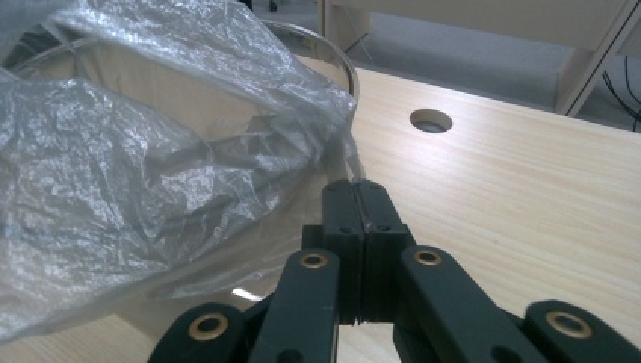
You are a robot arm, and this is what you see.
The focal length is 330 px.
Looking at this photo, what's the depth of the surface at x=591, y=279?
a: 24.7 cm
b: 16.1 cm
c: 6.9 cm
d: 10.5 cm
a
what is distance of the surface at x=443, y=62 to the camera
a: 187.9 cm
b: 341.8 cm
a
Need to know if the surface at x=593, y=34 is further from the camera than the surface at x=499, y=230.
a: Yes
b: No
a
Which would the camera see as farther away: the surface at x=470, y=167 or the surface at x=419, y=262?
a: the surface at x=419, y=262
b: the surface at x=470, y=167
b
